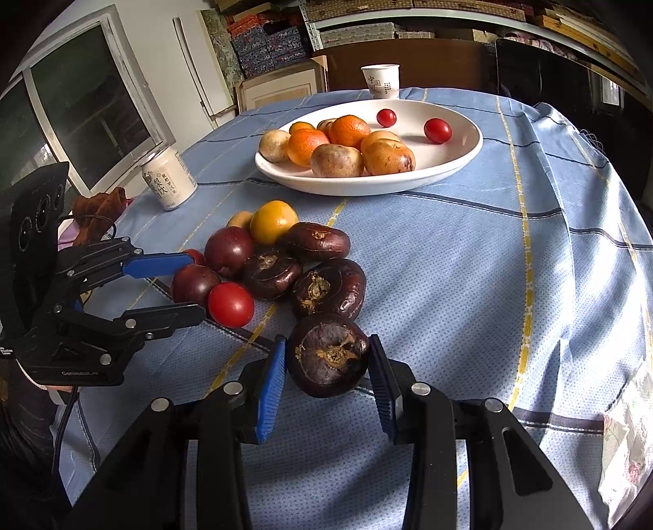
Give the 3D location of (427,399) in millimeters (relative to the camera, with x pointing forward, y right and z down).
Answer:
(71, 33, 40)

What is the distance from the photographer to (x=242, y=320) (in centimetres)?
14.9

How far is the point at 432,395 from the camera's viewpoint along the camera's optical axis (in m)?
0.073

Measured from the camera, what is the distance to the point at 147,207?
36.4 centimetres

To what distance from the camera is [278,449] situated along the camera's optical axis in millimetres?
105

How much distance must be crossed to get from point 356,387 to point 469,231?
136mm

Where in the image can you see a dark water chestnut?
[328,354]

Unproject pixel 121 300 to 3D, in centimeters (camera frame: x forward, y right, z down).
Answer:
(21.8, -24.1, 2.6)

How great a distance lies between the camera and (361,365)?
4.26 inches

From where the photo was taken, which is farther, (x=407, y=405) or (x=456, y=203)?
(x=456, y=203)

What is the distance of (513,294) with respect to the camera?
0.400ft

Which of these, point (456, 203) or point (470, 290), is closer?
point (470, 290)

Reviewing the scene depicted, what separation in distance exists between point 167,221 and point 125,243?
161 millimetres

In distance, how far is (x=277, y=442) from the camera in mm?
109

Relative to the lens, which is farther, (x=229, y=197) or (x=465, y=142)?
(x=229, y=197)

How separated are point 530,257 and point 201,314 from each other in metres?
0.221

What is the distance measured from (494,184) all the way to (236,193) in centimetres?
28.4

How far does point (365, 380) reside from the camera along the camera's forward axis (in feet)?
0.398
